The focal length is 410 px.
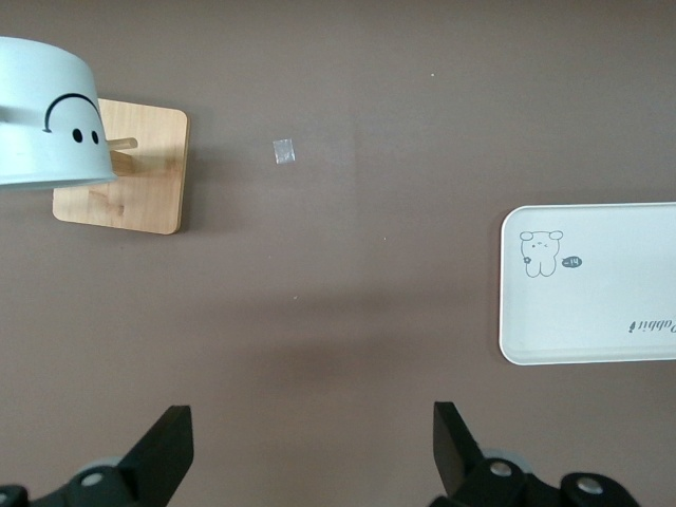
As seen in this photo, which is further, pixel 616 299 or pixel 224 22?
pixel 616 299

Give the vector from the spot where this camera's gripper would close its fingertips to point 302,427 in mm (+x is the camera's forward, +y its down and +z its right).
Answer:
(409, 176, -44)

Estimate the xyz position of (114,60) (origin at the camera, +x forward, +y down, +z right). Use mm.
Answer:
(516, -251, -289)

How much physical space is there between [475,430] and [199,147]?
544 mm

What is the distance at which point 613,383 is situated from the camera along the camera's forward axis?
1.894 ft

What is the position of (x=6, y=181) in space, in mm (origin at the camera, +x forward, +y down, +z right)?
(253, -48, -208)

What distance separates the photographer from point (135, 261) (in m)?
0.54

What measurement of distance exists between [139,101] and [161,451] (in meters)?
0.52

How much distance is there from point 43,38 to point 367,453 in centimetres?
69.4

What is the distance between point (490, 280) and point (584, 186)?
178 mm

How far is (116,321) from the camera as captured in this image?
552mm

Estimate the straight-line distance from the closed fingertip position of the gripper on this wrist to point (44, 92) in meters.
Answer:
0.26

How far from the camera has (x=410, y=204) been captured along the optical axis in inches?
21.43

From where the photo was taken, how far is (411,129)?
0.53 metres

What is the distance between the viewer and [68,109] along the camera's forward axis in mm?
268

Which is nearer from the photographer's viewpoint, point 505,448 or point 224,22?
point 224,22

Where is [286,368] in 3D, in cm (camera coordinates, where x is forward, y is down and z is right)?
(56.4, 15.2, -7.5)

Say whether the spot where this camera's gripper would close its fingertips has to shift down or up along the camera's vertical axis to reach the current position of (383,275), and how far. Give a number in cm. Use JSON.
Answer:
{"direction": "up", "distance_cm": 3.9}

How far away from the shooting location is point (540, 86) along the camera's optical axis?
1.743 feet

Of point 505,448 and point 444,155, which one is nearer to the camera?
point 444,155

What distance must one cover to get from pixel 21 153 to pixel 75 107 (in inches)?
1.83

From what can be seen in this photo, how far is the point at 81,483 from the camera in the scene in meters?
0.10

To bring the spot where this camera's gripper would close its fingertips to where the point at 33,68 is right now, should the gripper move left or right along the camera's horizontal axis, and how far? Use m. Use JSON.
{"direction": "left", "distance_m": 0.182}

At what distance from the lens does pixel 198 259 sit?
545 mm

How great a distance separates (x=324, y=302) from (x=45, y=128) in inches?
14.53
